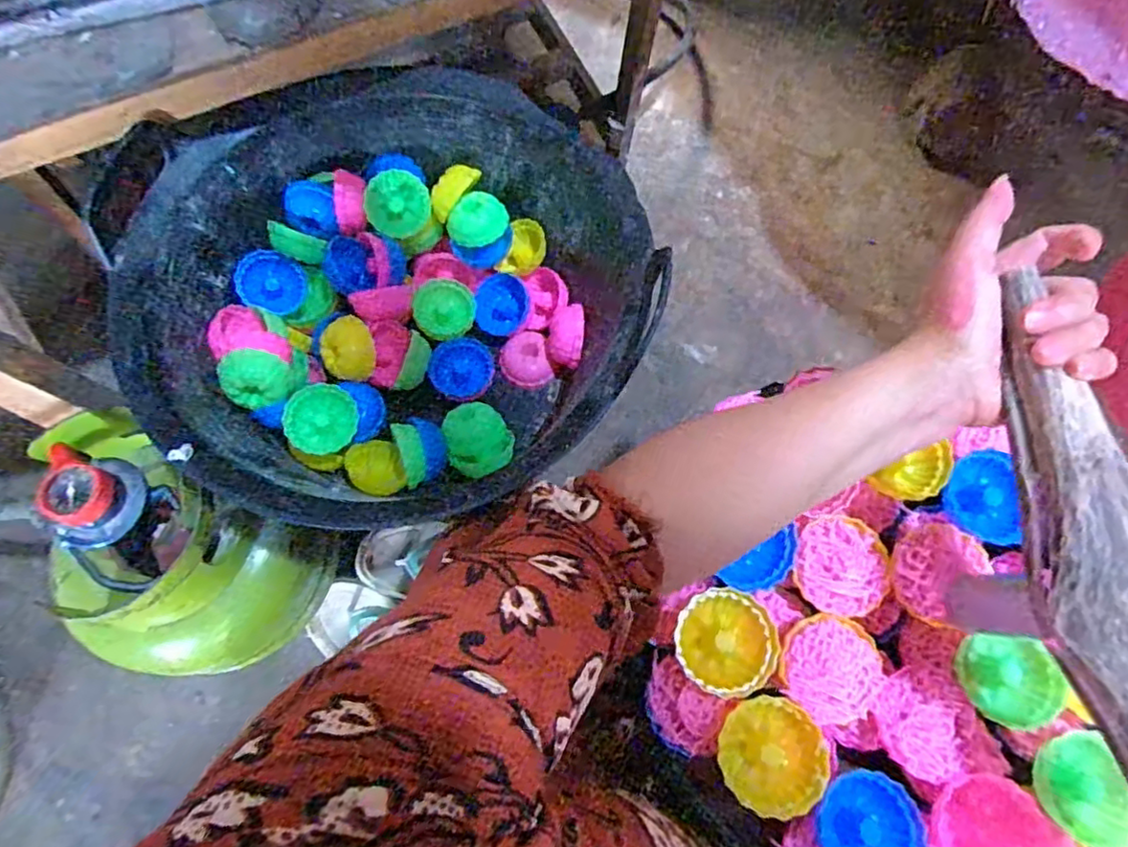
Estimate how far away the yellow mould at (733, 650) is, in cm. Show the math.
Edge pixels: (724, 587), (724, 698)
Real size ≈ 6.9 cm
Size in pixels = 698 - 587 = 111 px
Focal length ≈ 650 px
Distance from the camera = focal length × real size / size in pixels = 650 × 6.9 / 111 = 40.4 cm
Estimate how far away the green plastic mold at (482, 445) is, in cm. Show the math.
Edge pixels: (477, 401), (477, 478)
Real size ≈ 7.2 cm
Size in pixels = 478 - 401 = 77 px
Distance from the camera = focal length × real size / size in pixels = 650 × 7.2 / 77 = 60.8 cm
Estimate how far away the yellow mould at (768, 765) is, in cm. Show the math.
Edge pixels: (780, 696), (781, 821)
Real size ≈ 7.3 cm
Size in pixels = √((781 - 780)² + (821 - 696)²) = 125 px
Distance from the camera = focal length × real size / size in pixels = 650 × 7.3 / 125 = 38.0 cm
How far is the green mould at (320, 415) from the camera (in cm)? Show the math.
Edge pixels: (281, 420), (358, 420)
Real size ≈ 6.9 cm
Size in pixels = 358 - 281 = 77 px
Distance from the camera = focal length × real size / size in pixels = 650 × 6.9 / 77 = 58.2 cm
